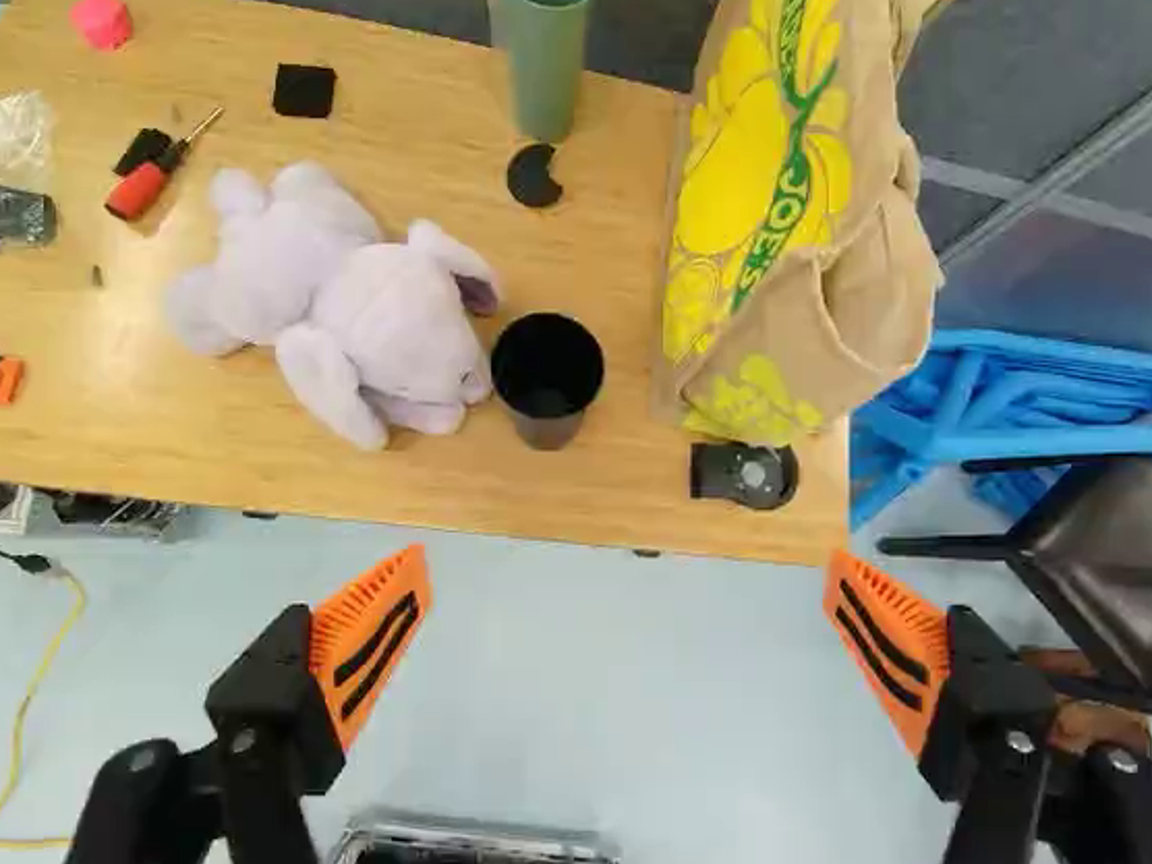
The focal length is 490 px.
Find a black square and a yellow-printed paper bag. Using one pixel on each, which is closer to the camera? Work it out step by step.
Black square: pixel (303, 88), depth ~ 56.0 cm
Yellow-printed paper bag: pixel (786, 185), depth ~ 40.8 cm
Depths: 40.8 < 56.0
Closer to the camera: yellow-printed paper bag
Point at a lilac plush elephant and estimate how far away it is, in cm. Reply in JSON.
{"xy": [357, 311], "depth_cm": 36.2}
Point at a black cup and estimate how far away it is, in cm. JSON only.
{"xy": [545, 369], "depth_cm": 48.7}
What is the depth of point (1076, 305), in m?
1.118
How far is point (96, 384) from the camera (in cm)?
47.5
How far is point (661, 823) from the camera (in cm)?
110.6
